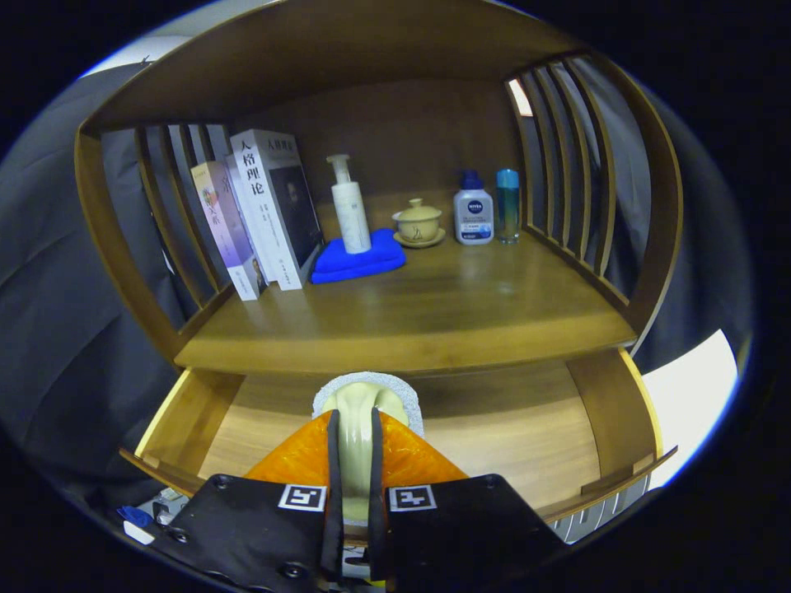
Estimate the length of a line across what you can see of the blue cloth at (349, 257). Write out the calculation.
True size ≈ 12.6 cm
Endpoints: (315, 266), (400, 246)
Size in the image = √((400 − 315)² + (266 − 246)²) = 87 px
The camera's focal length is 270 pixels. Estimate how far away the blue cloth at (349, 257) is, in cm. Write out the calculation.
Distance from the camera = focal length × true size / size in the image = 270 × 12.6 / 87 = 39.1 cm
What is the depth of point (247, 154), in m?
0.261
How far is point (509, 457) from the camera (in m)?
0.212
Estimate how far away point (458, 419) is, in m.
0.273
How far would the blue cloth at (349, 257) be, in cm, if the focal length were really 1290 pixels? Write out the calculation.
Distance from the camera = focal length × true size / size in the image = 1290 × 12.6 / 87 = 186.8 cm
